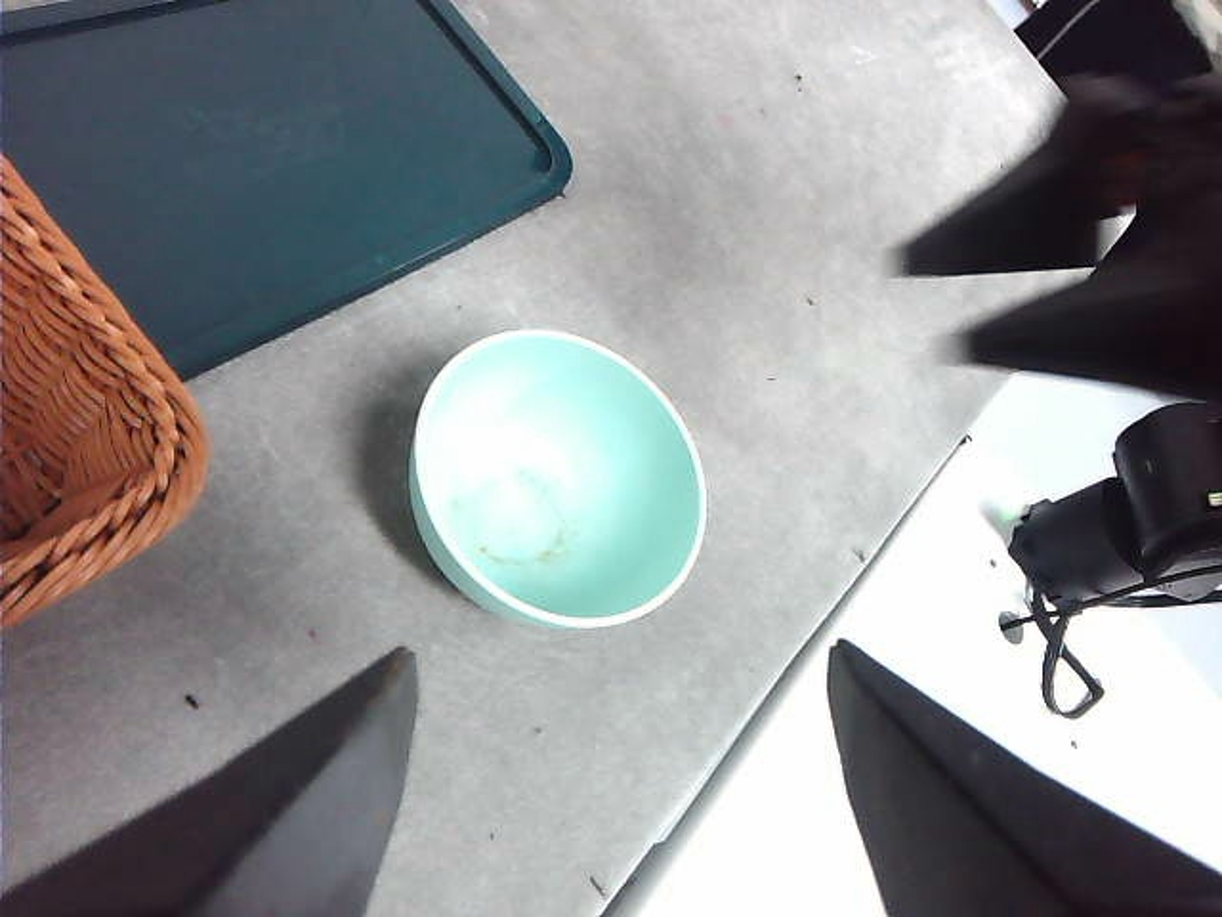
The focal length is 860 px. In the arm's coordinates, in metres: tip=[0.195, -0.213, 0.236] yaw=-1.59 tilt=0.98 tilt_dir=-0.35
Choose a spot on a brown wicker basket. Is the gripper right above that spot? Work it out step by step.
Brown wicker basket: at (104, 440)
Where the gripper would land: (351, 850)
Gap right in the image ≈ -0.100 m
Gap up in the image ≈ 0.103 m
Image right, in the arm's axes = (cos(yaw), sin(yaw)) = (cos(-1.59), sin(-1.59)) = (-0.019, -1.000)
Image up, in the arm's axes = (-sin(yaw), cos(yaw)) = (1.000, -0.019)
Move = gap right * image right + gap up * image up = -0.100 * (-0.019, -1.000) + 0.103 * (1.000, -0.019) = (0.105, 0.098) m
Goal = tip + move = (0.195, -0.213) + (0.105, 0.098) = (0.300, -0.115) m
Length of the move = sqrt(0.105^2 + 0.098^2) = 0.144 m
Lined up (within 0.02 m)? 0.144 >= 0.02, so no
